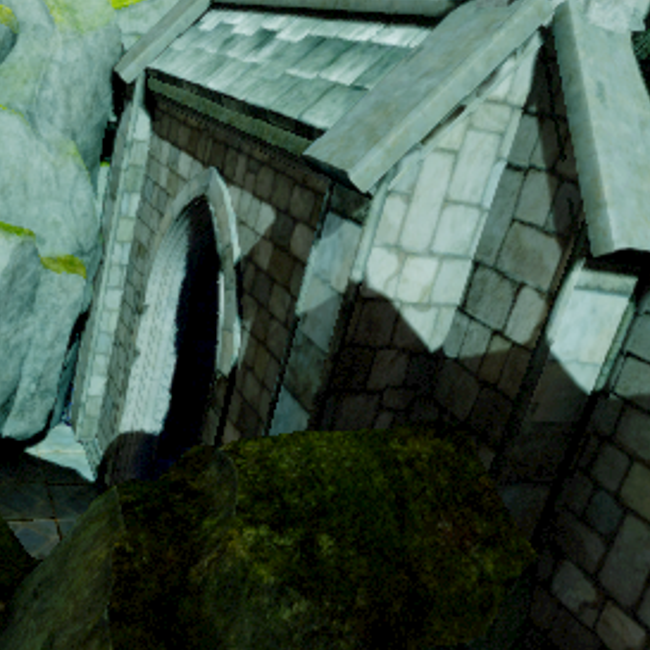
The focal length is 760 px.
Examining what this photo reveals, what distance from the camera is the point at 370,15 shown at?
7.36 m

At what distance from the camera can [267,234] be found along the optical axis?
769 cm

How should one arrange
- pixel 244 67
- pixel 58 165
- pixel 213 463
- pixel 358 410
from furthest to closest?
pixel 58 165, pixel 244 67, pixel 358 410, pixel 213 463

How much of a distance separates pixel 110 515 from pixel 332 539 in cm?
129

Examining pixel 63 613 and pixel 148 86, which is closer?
pixel 63 613

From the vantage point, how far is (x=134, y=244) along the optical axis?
38.2 feet

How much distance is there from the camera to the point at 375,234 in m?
5.60

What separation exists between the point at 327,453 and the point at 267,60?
509 centimetres

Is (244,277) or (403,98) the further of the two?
(244,277)

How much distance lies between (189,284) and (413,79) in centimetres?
591

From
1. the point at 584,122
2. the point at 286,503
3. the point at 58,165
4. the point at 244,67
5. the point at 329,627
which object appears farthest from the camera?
the point at 58,165

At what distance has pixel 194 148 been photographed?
31.7 feet

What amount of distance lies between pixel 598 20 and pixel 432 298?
2.24m

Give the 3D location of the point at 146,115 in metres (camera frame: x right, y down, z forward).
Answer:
(-2.72, -3.14, 11.14)

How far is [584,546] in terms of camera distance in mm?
5938

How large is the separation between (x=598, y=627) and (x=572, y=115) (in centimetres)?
363

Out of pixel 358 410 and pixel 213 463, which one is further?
pixel 358 410

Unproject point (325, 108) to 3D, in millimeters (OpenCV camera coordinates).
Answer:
(-39, -1875, 6623)

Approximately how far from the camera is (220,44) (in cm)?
961

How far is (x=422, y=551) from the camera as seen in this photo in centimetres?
438

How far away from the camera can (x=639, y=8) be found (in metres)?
5.83

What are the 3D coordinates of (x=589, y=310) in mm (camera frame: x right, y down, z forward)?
(1787, -102, 5541)

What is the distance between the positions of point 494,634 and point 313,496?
121 cm
